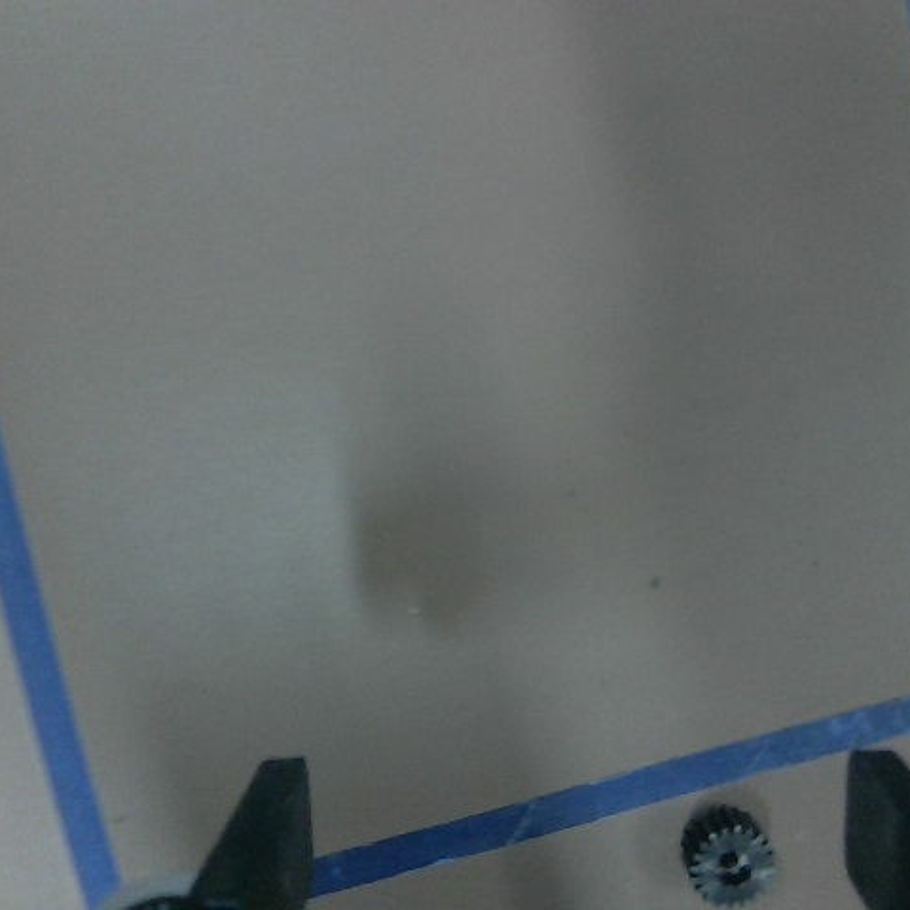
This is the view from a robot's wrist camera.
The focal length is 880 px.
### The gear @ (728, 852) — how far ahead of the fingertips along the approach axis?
approximately 0.057m

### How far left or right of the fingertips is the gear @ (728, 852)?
right: 0.044m

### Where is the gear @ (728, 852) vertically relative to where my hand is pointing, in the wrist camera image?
down: 0.049m

